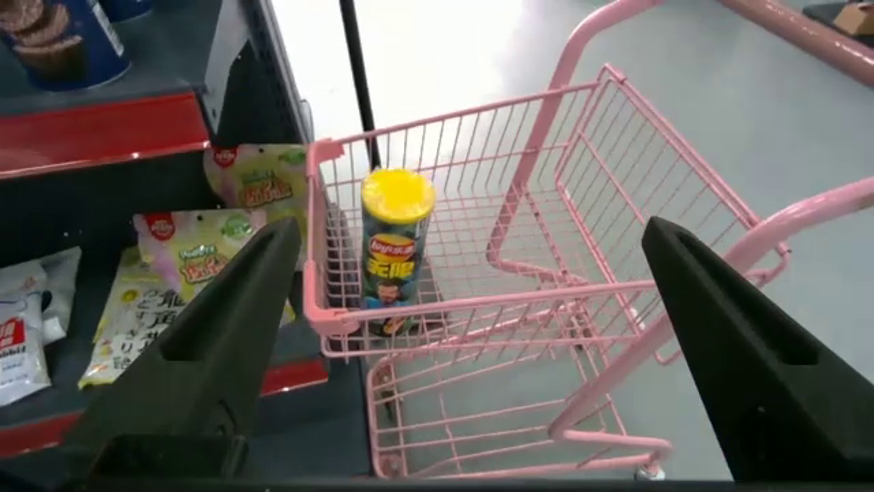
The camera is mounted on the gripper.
Prompt: Estimate the glossy yellow plastic lid's real width, not how big it looks in the image.
Response: Best guess: 0.066 m.

